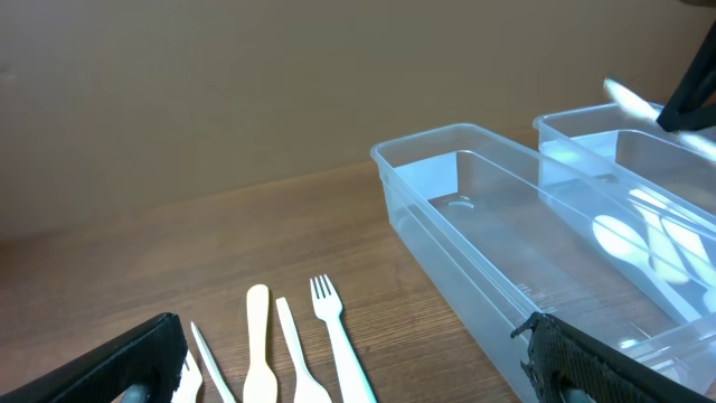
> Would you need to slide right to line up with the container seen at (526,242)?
Yes
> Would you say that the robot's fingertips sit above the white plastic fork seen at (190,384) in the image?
Yes.
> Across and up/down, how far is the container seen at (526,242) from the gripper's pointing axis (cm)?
Right 17.8 cm, down 13.5 cm.
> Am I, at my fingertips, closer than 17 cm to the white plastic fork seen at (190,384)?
No
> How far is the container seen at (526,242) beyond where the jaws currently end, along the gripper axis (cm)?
Approximately 25.6 cm.
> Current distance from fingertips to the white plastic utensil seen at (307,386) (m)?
About 0.215 m.
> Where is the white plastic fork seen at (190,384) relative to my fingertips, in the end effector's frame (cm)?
Left 13.6 cm, down 18.9 cm, forward 12.7 cm.
